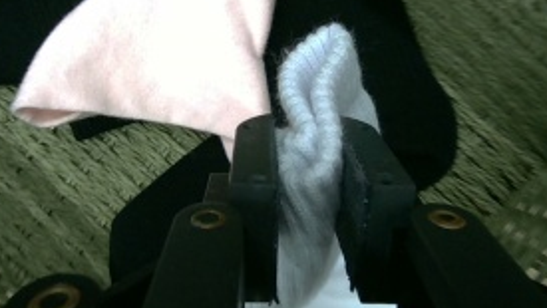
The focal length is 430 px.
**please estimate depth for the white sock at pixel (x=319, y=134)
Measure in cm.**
Approx. 9.4 cm.

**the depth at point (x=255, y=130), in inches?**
Approx. 3.9 in.

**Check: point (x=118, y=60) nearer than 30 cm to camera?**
Yes.

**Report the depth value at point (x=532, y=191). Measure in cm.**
Approx. 19.8 cm.

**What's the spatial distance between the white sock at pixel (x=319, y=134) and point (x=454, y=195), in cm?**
Approx. 14.1 cm.

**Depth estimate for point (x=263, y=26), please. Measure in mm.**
Approx. 193 mm.

